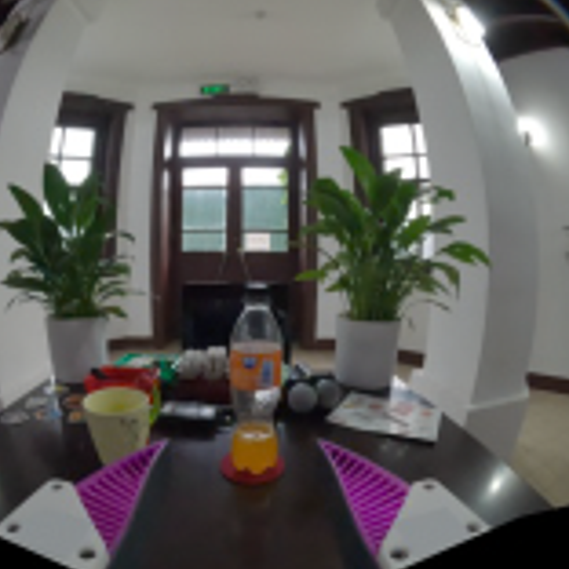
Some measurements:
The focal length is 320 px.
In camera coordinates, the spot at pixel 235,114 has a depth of 359 cm.
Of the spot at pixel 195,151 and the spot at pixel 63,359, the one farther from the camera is the spot at pixel 195,151.
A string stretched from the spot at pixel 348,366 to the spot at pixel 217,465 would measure 40 cm.
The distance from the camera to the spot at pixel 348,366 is 70 cm.
